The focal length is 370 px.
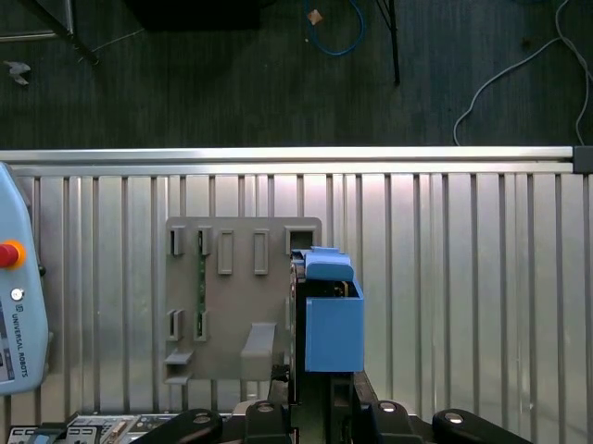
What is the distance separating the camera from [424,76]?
1322 mm

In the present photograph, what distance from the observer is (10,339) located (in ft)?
1.48

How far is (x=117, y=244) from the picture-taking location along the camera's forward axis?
0.49 m

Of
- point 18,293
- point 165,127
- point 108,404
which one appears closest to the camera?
point 18,293

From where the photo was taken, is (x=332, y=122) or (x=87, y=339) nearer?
(x=87, y=339)

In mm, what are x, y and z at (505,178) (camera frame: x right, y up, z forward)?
(288, 67, 502)

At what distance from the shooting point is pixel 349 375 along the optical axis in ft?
0.40

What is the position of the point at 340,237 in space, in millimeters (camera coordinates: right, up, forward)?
(59, -15, 498)

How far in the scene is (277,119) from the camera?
1.30m

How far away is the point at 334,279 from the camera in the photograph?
4.90 inches

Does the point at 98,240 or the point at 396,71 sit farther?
the point at 396,71

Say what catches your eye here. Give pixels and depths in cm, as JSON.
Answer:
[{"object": "grey fixture plate", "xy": [242, 306], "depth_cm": 48.6}, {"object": "disk", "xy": [331, 319], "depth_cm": 11.9}, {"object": "slatted table", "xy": [463, 278], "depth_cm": 50.0}]

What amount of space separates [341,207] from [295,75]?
3.159 ft

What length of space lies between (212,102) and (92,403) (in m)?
1.06

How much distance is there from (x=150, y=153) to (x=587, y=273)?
623 millimetres

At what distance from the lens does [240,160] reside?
1.632ft

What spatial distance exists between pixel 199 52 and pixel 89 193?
1.00 metres

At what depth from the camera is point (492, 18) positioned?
1.34 meters
